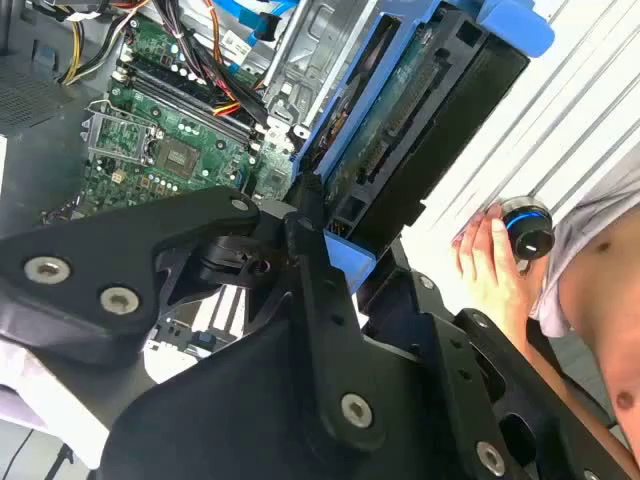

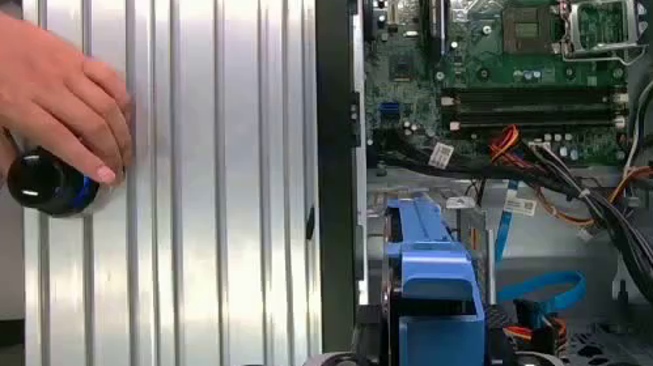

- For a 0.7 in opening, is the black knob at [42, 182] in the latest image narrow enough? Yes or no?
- No.
